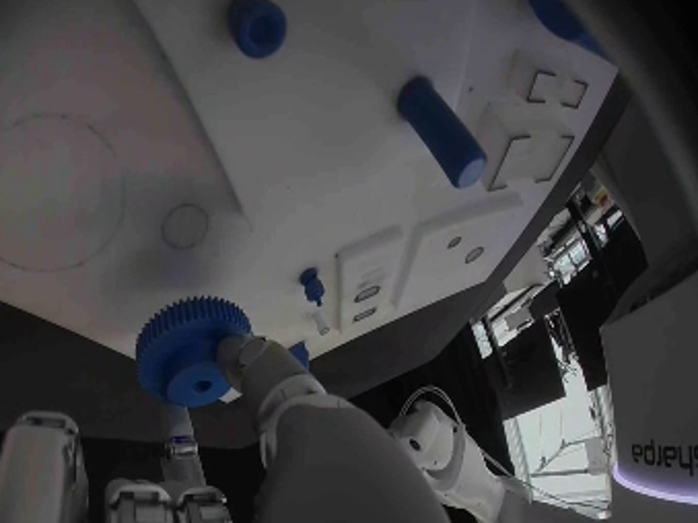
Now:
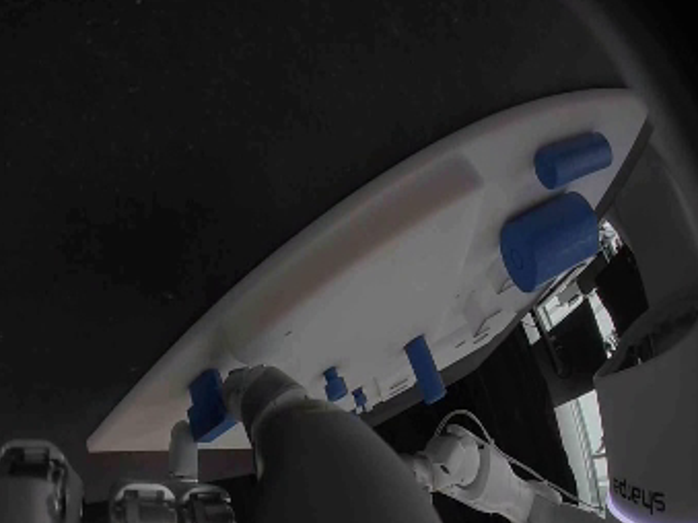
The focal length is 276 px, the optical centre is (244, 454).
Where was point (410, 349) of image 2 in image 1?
[412, 92]
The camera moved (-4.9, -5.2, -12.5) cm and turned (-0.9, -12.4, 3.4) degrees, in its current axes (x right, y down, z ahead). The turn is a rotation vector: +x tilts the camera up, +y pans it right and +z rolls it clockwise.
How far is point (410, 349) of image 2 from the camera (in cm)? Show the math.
Same point in image 1: (412, 92)
Lens distortion: too large to triangulate
Depth by eye ≈ 16.4 cm
